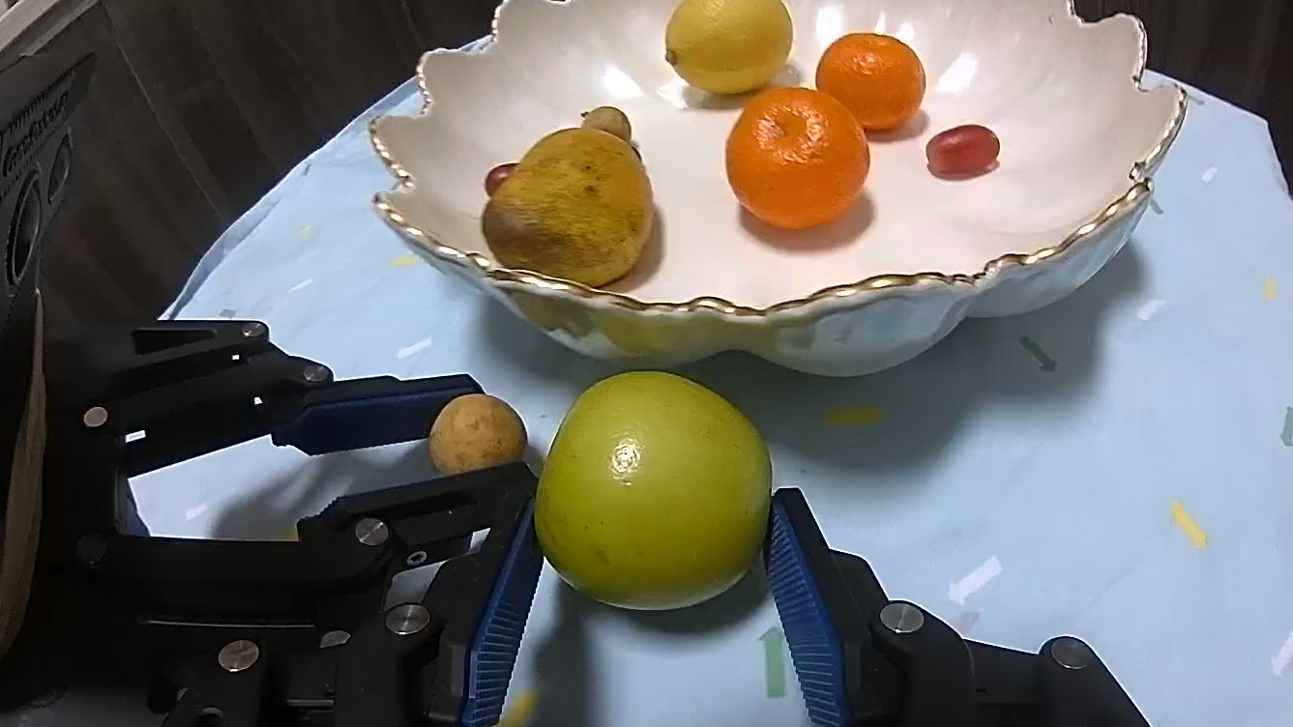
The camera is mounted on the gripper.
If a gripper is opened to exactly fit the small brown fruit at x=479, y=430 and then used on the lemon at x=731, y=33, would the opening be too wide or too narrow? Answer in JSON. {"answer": "too narrow"}
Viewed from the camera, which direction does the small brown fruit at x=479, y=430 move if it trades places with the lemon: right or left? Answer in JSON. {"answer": "right"}
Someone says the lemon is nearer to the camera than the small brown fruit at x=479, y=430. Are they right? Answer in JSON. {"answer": "no"}
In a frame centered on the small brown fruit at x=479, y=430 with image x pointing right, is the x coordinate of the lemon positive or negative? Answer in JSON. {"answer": "positive"}
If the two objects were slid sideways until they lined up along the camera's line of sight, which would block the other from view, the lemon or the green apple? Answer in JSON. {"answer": "the green apple"}
